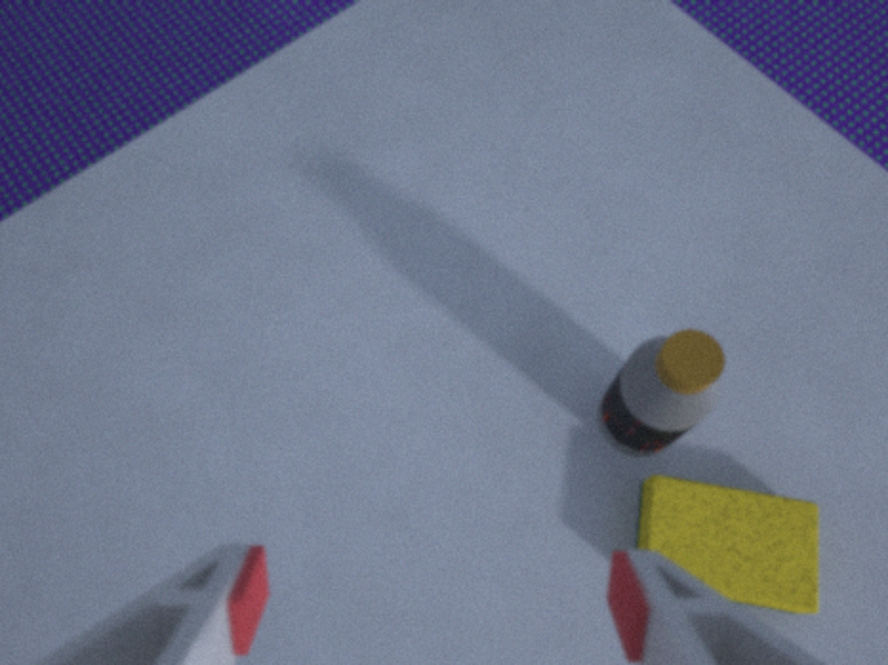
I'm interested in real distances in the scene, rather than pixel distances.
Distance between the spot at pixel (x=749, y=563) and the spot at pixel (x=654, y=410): 4.3 inches
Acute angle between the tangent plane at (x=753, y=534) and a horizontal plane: 0°
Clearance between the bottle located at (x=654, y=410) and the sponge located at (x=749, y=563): 0.6 inches
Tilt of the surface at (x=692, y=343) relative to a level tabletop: 0°
